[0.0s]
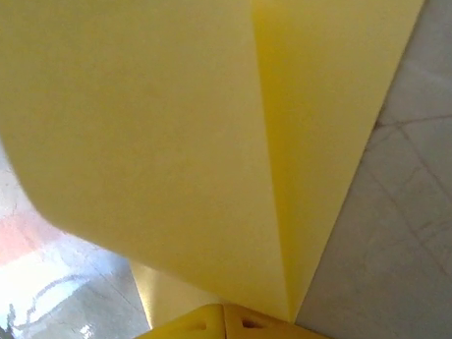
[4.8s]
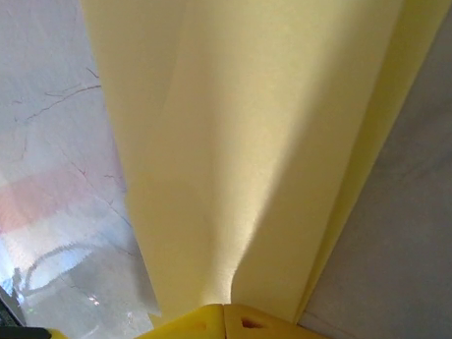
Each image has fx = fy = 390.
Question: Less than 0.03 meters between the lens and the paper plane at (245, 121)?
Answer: No.

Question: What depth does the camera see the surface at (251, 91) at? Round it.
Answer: About 0.06 meters.

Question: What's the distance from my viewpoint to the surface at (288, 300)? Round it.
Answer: About 0.07 meters.

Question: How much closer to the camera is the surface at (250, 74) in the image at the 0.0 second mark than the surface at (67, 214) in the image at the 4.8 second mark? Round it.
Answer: 0.09 meters.

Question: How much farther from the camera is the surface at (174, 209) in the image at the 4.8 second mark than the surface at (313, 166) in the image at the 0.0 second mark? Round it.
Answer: 0.03 meters.

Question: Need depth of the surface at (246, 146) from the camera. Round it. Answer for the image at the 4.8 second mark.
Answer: About 0.07 meters.

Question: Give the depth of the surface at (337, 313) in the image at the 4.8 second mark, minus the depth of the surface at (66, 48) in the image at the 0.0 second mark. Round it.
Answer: -0.02 meters.

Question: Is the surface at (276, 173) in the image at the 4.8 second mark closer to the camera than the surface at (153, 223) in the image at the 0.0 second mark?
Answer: Yes.

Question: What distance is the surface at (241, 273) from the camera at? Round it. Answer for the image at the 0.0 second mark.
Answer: About 0.08 meters.

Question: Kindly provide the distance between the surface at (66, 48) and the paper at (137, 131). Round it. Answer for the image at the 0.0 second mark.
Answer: About 0.03 meters.

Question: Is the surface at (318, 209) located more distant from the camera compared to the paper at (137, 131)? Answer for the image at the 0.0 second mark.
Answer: No.

